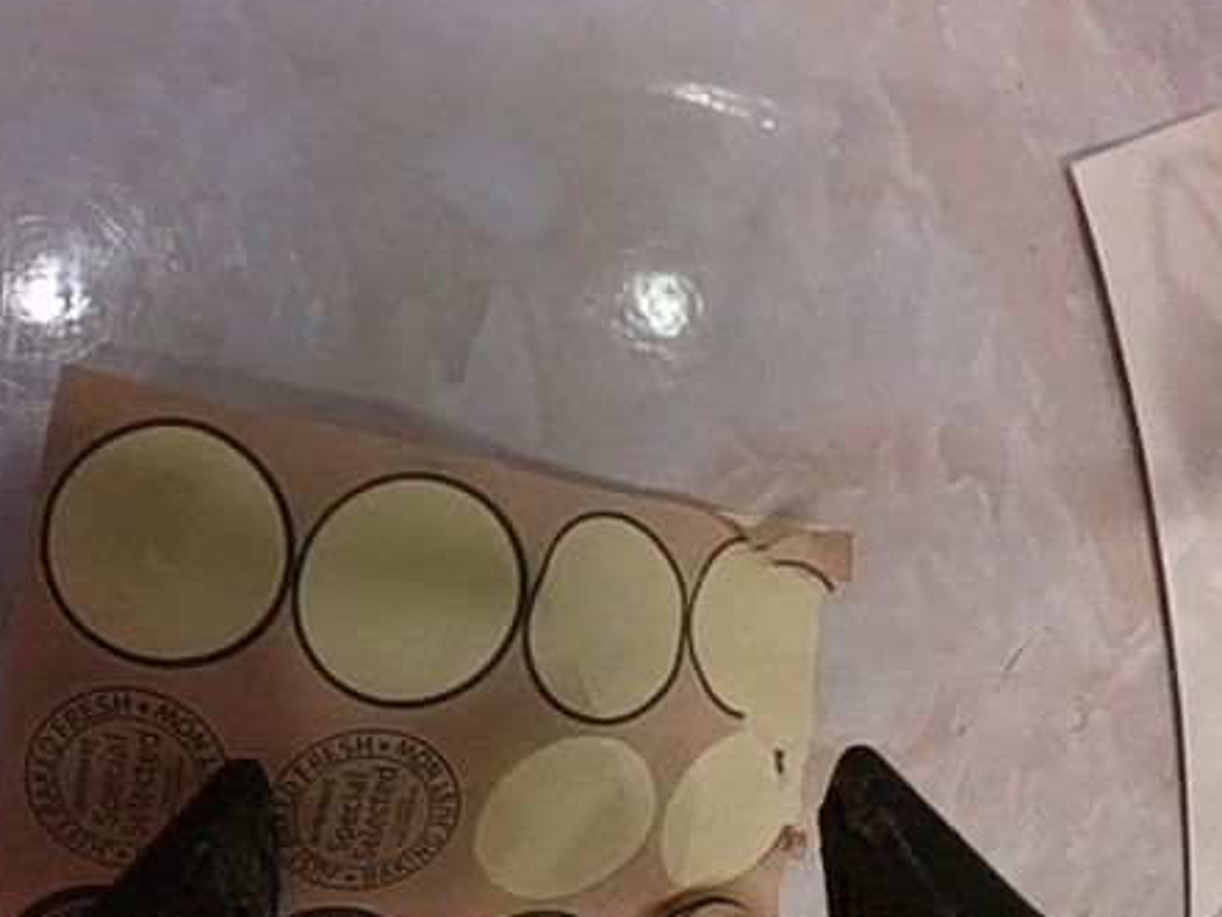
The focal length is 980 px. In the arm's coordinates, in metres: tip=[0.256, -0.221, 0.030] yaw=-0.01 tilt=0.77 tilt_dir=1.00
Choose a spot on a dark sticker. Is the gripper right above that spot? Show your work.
Dark sticker: pixel (372, 799)
Where the gripper would land: (476, 760)
Gap right in the image ≈ -0.013 m
Gap up in the image ≈ -0.003 m
Image right, in the arm's axes = (cos(yaw), sin(yaw)) = (cos(-0.01), sin(-0.01)) = (1.000, -0.010)
Image up, in the arm's axes = (-sin(yaw), cos(yaw)) = (0.010, 1.000)
Move = gap right × image right + gap up × image up = -0.013 × (1.000, -0.010) + (-0.003) × (0.010, 1.000) = (-0.013, -0.003) m
New position = tip + move = (0.256, -0.221) + (-0.013, -0.003) = (0.243, -0.224) m
Length of the move = √((-0.013)² + (-0.003)²) = 0.013 m
Lined up (within 0.02 m)? 0.013 < 0.02, so yes
